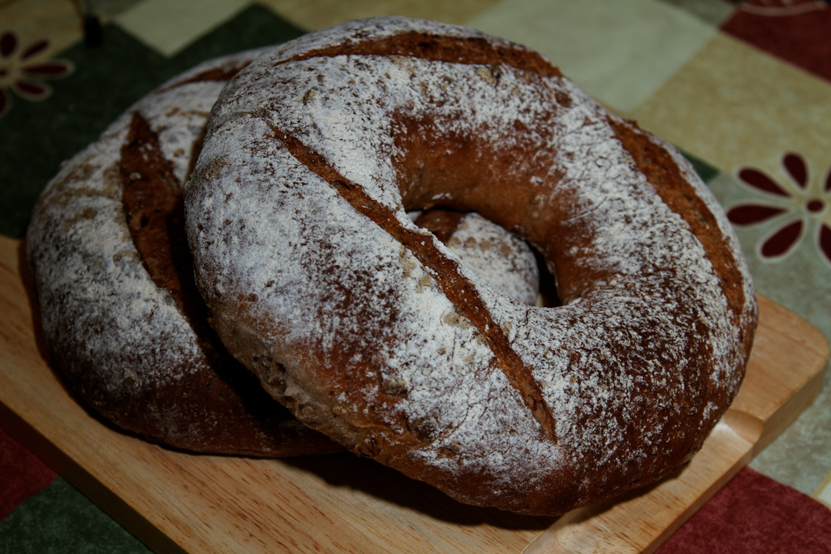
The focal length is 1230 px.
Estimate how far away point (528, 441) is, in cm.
44.8
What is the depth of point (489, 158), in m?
0.512
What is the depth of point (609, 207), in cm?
50.7
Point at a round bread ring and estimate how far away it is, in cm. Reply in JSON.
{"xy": [430, 312], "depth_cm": 44.3}
